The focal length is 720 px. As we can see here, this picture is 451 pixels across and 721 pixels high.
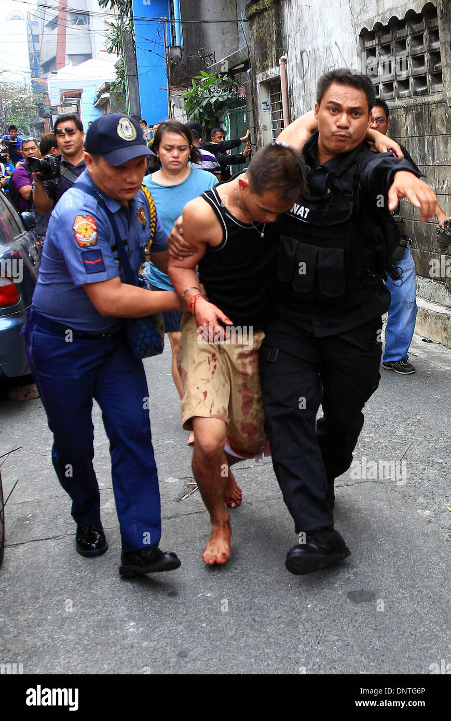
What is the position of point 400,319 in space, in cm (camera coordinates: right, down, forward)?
(139, -33, 570)

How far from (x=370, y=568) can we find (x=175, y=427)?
2.24 m

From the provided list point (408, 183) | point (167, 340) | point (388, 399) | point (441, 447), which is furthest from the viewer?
point (167, 340)

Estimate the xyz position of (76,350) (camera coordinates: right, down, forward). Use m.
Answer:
(-0.61, -0.04, 2.93)

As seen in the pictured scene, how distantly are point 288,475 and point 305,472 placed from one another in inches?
2.7

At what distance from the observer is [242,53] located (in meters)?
14.4

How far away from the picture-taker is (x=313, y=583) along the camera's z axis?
115 inches

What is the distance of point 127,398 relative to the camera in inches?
117

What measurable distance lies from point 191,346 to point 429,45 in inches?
205

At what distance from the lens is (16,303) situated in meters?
5.41

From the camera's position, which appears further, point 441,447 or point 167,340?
point 167,340

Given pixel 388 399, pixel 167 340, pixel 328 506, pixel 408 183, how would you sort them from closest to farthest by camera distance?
pixel 408 183, pixel 328 506, pixel 388 399, pixel 167 340

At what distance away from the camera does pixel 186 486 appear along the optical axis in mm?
3994

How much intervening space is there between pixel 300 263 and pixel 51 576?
67.9 inches

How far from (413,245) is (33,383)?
4.21 m

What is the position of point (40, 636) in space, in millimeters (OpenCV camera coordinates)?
(-694, 1035, 2684)

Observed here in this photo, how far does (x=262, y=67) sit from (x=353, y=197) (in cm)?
1095

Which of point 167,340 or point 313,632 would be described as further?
point 167,340

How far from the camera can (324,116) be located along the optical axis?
287 centimetres

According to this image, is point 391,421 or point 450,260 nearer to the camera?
point 391,421

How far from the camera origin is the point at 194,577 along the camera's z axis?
304 centimetres

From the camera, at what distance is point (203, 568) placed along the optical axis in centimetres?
310

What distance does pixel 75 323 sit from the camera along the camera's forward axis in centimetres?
291
